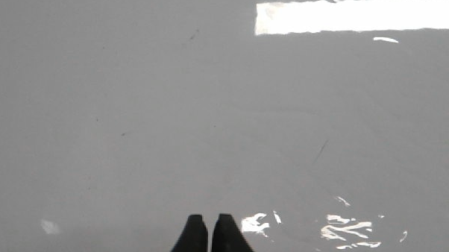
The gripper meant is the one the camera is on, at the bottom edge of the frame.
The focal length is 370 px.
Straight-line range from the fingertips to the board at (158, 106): 109 mm.
